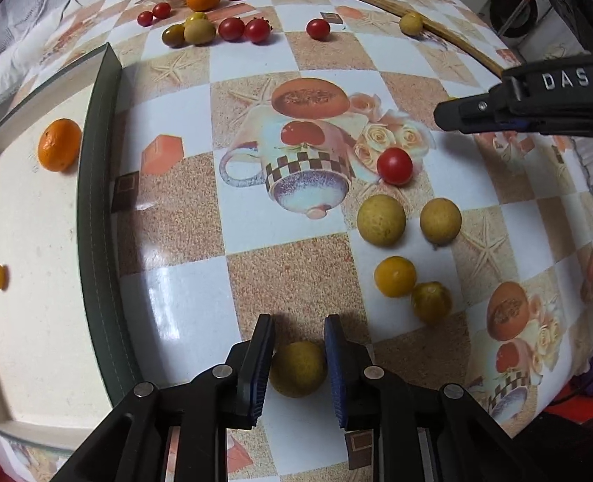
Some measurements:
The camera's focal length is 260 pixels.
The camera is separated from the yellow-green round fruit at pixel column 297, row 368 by 107 millimetres.
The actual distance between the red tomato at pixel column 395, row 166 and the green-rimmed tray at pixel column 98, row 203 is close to 169 millimetres.
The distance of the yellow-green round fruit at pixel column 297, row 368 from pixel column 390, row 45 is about 275 millimetres.
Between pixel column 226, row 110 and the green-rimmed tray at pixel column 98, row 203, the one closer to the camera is the green-rimmed tray at pixel column 98, row 203.
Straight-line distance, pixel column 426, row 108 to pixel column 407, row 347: 175 millimetres.
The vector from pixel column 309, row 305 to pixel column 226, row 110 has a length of 132 millimetres.
